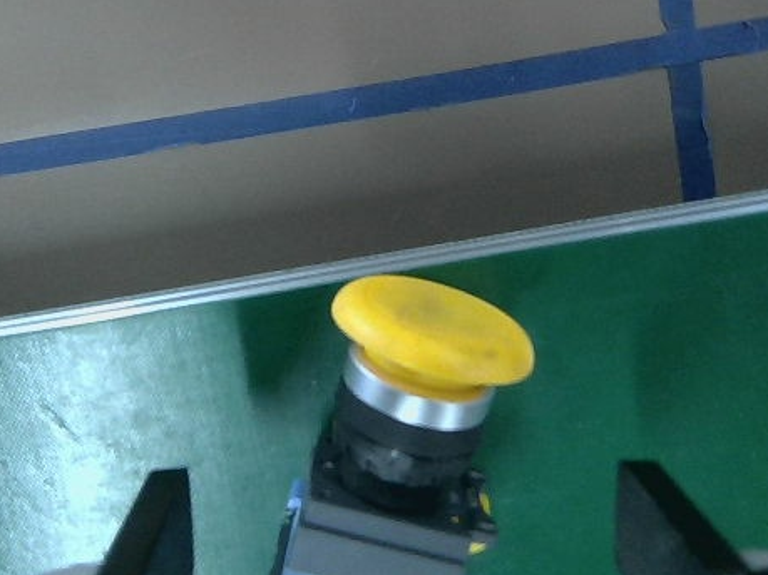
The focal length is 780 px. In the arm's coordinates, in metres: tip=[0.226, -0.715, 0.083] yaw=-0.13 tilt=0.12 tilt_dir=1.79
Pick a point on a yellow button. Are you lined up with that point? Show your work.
Yellow button: pixel (429, 336)
Going straight down, the gripper lands at: (398, 487)
Gap right in the image ≈ 0.007 m
Gap up in the image ≈ 0.032 m
Image right, in the arm's axes = (cos(yaw), sin(yaw)) = (cos(-0.13), sin(-0.13)) = (0.992, -0.130)
Image up, in the arm's axes = (-sin(yaw), cos(yaw)) = (0.130, 0.992)
Move = gap right × image right + gap up × image up = 0.007 × (0.992, -0.130) + 0.032 × (0.130, 0.992) = (0.011, 0.031) m
Goal = tip + move = (0.226, -0.715) + (0.011, 0.031) = (0.237, -0.684) m
Distance to move = √(0.011² + 0.031²) = 0.033 m
Lined up (within 0.02 m)? 0.033 ≥ 0.02, so no
